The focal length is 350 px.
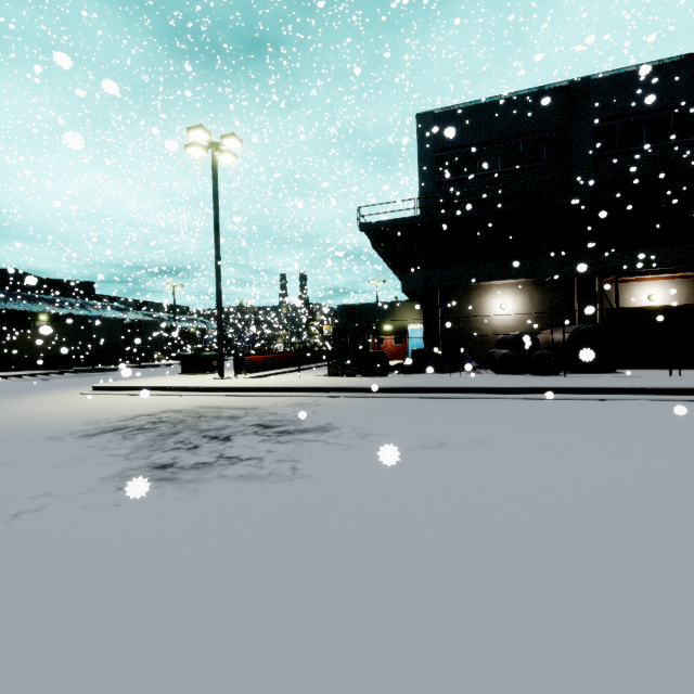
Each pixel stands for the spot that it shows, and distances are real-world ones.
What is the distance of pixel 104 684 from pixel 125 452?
4.22 meters

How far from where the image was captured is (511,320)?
64.0 ft

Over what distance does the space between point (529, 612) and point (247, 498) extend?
2492 mm

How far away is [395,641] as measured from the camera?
1.71 m

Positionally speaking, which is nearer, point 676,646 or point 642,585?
point 676,646

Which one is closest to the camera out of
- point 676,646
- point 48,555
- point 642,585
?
point 676,646

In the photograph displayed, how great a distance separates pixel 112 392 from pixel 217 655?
45.2 feet

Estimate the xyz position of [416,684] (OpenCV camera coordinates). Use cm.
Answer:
(30, 144, 148)

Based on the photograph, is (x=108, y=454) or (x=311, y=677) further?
(x=108, y=454)

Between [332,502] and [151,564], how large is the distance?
58.1 inches

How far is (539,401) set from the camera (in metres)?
8.27

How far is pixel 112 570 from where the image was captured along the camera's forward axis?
2332 mm

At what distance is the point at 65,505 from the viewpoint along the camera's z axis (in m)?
3.35

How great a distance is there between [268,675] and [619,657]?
1.58 meters

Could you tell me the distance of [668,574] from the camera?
2123mm

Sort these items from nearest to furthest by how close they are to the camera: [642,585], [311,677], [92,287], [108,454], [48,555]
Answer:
1. [311,677]
2. [642,585]
3. [48,555]
4. [108,454]
5. [92,287]

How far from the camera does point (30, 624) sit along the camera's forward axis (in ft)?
6.19

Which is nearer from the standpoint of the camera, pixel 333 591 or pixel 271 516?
pixel 333 591

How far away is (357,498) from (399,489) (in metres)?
0.45

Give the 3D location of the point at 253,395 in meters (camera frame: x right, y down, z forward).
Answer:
(-2.94, 1.51, 10.86)

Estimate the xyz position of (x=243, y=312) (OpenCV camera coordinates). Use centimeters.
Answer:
(-2190, -722, 7338)

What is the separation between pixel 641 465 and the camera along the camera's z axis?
3.90 m

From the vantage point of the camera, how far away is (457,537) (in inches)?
103
